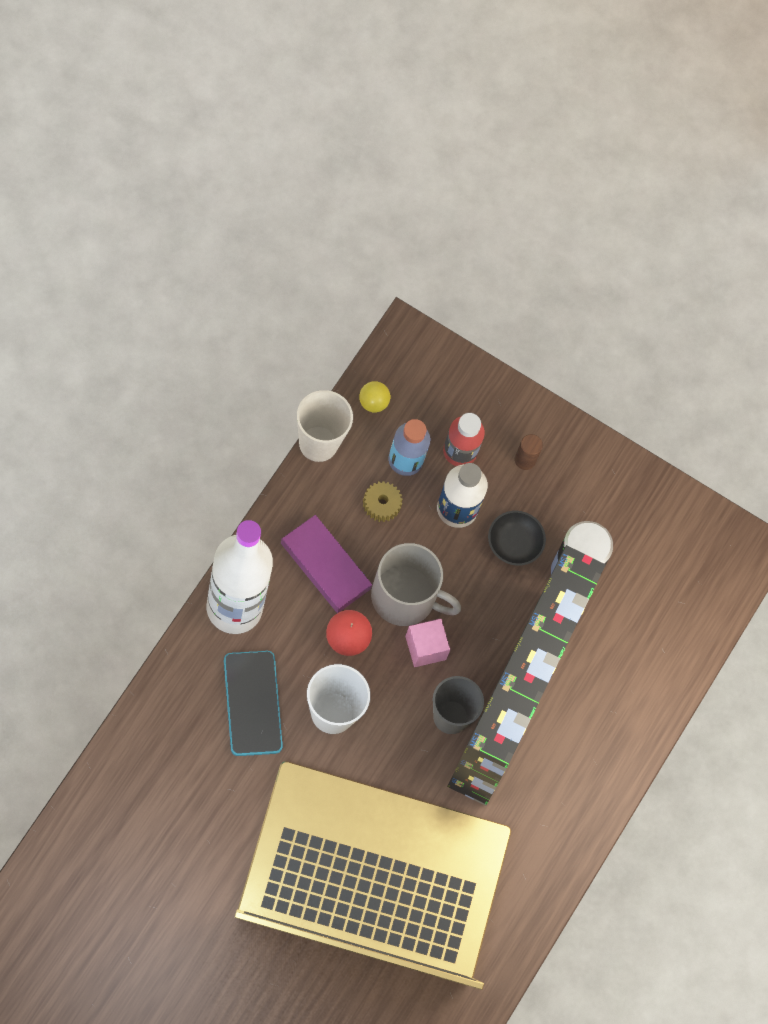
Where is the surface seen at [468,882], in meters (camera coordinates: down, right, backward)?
(0.485, 0.111, -3.940)

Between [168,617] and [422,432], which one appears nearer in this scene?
[422,432]

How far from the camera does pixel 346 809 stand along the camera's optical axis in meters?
3.958

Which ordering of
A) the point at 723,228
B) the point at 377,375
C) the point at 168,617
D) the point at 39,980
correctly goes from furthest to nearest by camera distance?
1. the point at 723,228
2. the point at 168,617
3. the point at 377,375
4. the point at 39,980

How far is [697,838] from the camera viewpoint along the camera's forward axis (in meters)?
4.659

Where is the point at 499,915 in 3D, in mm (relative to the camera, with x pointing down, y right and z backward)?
(529, 151, -3943)

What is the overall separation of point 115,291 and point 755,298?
1.058 metres

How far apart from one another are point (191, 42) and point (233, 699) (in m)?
1.479

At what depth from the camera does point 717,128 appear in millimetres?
5095

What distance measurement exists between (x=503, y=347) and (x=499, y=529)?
2.766 ft

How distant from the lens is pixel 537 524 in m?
4.119

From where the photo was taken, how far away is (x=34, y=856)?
390.4cm

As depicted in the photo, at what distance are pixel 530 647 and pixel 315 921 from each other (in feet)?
1.490

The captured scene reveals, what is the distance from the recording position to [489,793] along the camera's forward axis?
3.937m

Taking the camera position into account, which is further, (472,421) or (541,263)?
(541,263)

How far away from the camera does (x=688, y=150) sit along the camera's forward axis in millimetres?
5074

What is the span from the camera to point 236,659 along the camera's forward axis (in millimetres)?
4017
